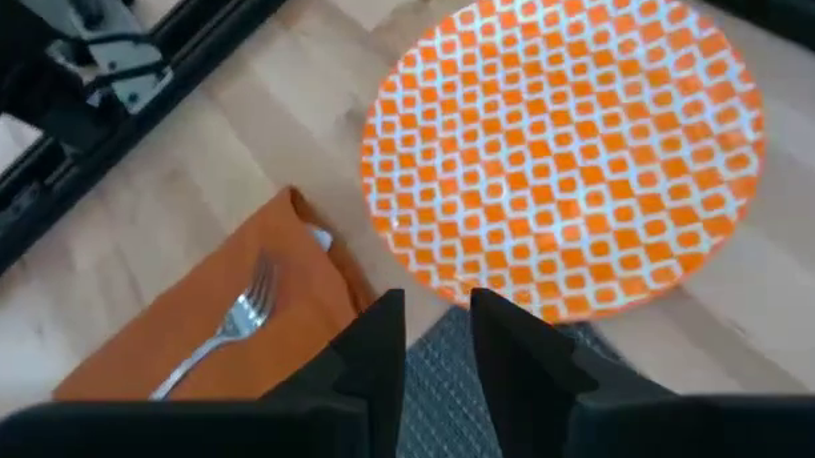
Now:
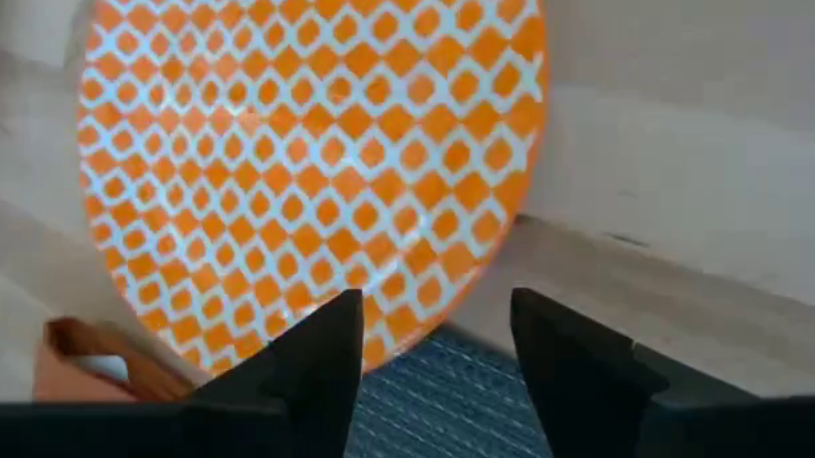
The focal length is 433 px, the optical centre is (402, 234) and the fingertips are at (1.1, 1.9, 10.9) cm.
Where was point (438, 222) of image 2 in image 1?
[624, 259]
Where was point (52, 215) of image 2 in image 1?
[304, 114]
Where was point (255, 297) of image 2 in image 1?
[460, 244]
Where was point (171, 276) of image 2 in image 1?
[401, 202]
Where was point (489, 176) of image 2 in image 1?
[677, 248]
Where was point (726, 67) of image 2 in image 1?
out of view
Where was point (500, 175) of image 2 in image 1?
[686, 250]
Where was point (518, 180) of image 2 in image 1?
[698, 258]
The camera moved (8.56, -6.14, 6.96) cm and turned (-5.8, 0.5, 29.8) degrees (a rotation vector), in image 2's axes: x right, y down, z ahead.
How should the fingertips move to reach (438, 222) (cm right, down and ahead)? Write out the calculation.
Same point in image 1: (624, 259)
Lens distortion: small
With the camera's turn undone = (624, 259) rotated by (5.8, -0.5, -29.8) degrees = (594, 103)
Disparity in x = 594 − 438 = 156 px
Pixels from centre = 594 − 402 = 192 px
Depth = (focal length × move right − pixels from centre × move ahead) ÷ disparity = (433 × 8.56 − 192 × 6.96) ÷ 156 = (3706.48 − 1336.32) ÷ 156 = 2370.16 ÷ 156 = 15.2 cm
Right of the camera = (x − centre x) × depth ÷ focal length = (438 − 402) × 15.2 ÷ 433 = 1.3 cm
Down from the camera = (y − centre y) × depth ÷ focal length = (222 − 234) × 15.2 ÷ 433 = -0.4 cm
Offset = (right, down, depth) − fingertips = (1.3, -0.4, 15.2) − (1.1, 1.9, 10.9) = (0.2, -2.3, 4.3) cm
Would the fingertips close on that exact spot? no
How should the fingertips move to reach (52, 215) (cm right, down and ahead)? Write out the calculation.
Same point in image 1: (304, 114)
Lens distortion: small
With the camera's turn undone = (304, 114) rotated by (5.8, -0.5, -29.8) degrees = (238, 135)
Disparity in x = 238 − 52 = 186 px
Pixels from centre = 238 − 402 = -164 px
Depth = (focal length × move right − pixels from centre × move ahead) ÷ disparity = (433 × 8.56 − (-164) × 6.96) ÷ 186 = (3706.48 − (-1141.44)) ÷ 186 = 4847.92 ÷ 186 = 26.1 cm
Right of the camera ≈ -21.4 cm
Down from the camera ≈ -1.2 cm
Offset = (right, down, depth) − fingertips = (-21.4, -1.2, 26.1) − (1.1, 1.9, 10.9) = (-22.5, -3.1, 15.2) cm
Would the fingertips close on that exact spot? no
